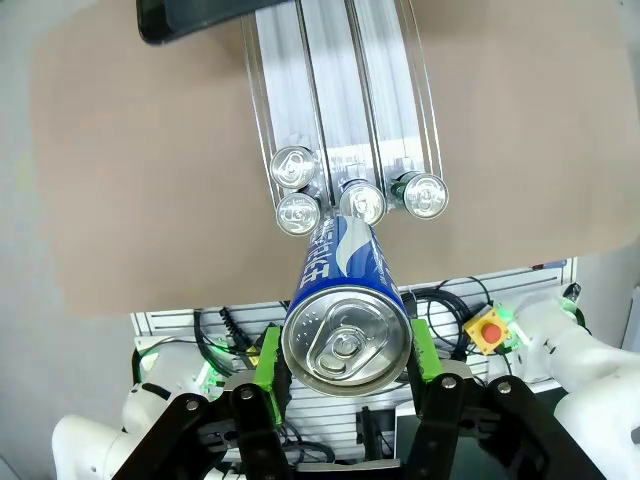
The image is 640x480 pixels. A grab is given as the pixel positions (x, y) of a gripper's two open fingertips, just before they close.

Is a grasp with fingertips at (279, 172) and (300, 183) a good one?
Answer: No

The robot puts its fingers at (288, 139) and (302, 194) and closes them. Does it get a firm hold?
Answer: Yes

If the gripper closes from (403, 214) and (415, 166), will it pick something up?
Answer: Yes

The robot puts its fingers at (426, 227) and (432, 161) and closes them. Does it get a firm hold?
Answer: Yes

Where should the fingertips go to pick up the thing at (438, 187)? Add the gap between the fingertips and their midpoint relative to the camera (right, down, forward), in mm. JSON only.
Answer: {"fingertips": [[408, 220], [432, 166]], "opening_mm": 73, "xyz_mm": [121, -62, 421]}

